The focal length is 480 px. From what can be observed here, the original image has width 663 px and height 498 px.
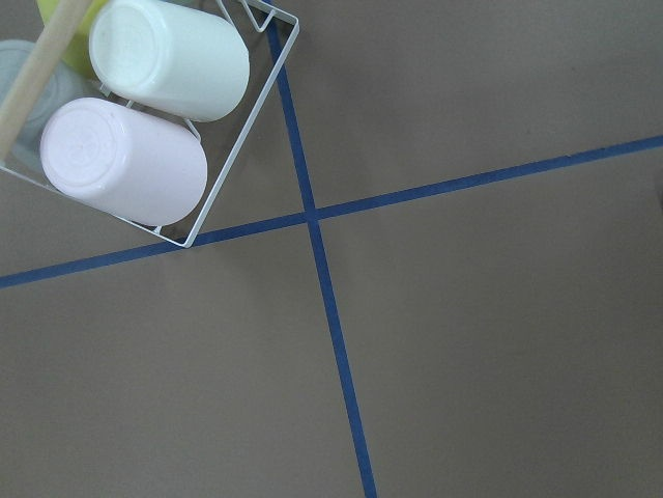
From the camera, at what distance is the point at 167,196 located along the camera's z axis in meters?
0.307

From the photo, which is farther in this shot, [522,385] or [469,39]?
[469,39]

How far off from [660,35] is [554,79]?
10.7 centimetres

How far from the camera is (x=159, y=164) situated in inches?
11.34

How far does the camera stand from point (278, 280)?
419mm

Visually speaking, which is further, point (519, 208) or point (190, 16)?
point (519, 208)

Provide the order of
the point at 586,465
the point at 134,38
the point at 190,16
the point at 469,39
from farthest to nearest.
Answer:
the point at 469,39
the point at 586,465
the point at 190,16
the point at 134,38

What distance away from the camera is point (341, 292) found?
418 millimetres

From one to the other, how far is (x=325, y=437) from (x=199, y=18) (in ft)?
1.084

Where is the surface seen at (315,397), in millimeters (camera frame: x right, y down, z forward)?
(-14, 124, 410)

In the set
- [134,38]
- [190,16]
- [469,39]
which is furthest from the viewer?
[469,39]

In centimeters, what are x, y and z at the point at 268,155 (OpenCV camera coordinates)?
(-5.6, -8.6, 42.9)

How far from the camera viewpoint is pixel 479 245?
0.420m

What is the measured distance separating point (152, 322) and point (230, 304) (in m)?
0.069

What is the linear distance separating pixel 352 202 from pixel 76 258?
248 millimetres

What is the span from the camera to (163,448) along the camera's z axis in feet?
1.338

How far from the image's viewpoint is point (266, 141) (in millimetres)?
430

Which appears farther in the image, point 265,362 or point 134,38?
point 265,362

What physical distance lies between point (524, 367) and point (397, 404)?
113 millimetres

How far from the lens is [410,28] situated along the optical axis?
1.436 ft

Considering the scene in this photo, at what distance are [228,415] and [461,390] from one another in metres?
0.199

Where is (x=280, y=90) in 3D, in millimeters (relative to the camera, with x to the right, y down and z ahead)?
(-47, -145, 434)

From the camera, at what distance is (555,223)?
16.56 inches
